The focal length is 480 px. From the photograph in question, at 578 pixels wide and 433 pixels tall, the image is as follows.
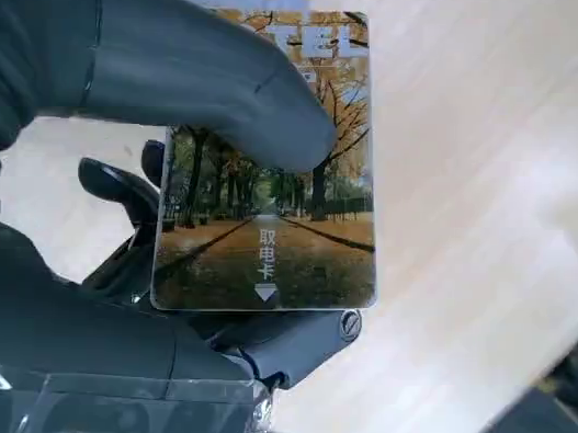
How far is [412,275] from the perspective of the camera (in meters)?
0.33

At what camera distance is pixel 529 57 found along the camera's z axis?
0.893 ft

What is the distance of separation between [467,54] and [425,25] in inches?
1.34

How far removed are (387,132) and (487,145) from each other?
7.7cm

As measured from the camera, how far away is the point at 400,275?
12.92 inches

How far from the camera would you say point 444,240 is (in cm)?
32.6

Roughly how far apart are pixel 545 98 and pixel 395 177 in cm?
11.2

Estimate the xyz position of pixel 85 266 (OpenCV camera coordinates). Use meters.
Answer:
(-0.101, 0.025, 0.244)

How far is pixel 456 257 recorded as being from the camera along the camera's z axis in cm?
33.9

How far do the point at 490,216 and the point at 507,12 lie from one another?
0.14 m

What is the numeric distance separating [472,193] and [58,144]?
24.5cm

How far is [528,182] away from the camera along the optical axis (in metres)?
0.33

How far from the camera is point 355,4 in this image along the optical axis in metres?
0.23

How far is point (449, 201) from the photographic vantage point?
309 millimetres

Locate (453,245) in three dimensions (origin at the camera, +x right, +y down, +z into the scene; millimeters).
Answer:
(118, 20, 332)

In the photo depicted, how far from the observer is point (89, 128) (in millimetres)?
210

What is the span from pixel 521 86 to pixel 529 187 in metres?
0.08

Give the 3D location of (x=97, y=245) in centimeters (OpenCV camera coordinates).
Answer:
(-9.4, 1.4, 24.0)

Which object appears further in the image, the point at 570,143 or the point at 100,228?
the point at 570,143
